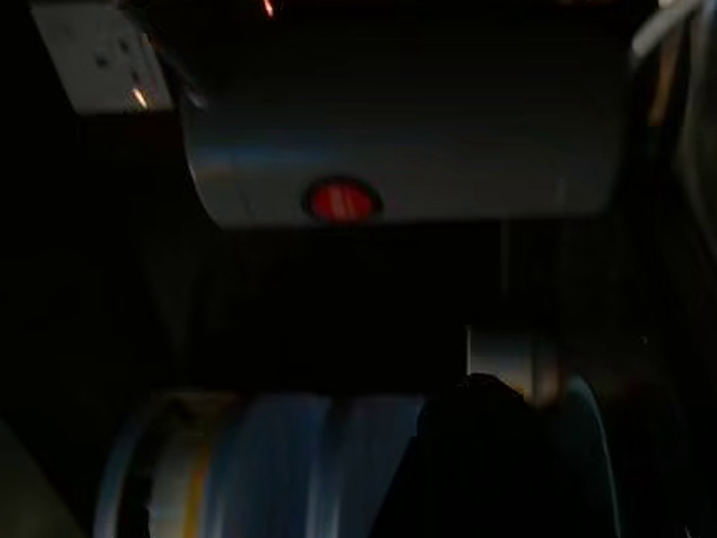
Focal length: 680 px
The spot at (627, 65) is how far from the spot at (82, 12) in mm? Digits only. 375
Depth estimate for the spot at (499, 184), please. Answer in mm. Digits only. 385
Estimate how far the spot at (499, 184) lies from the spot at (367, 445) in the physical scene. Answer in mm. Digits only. 308
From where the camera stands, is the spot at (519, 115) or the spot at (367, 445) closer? spot at (519, 115)
